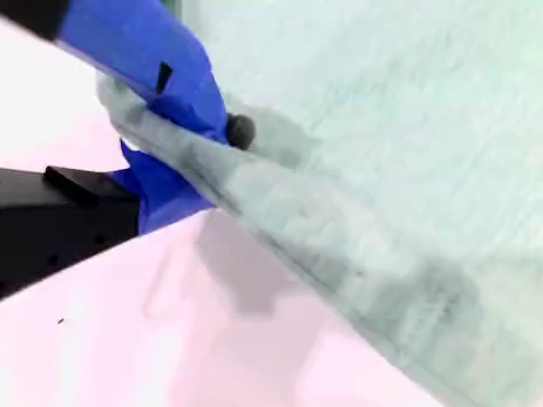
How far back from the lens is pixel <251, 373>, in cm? 16.1
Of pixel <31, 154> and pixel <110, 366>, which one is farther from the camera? pixel <31, 154>
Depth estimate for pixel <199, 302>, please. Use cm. 17.3
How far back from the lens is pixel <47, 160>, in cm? 21.9
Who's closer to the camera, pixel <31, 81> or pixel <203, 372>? pixel <203, 372>
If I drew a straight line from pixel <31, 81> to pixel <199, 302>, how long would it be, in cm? 14.0
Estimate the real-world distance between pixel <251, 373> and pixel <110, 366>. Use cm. 6.3
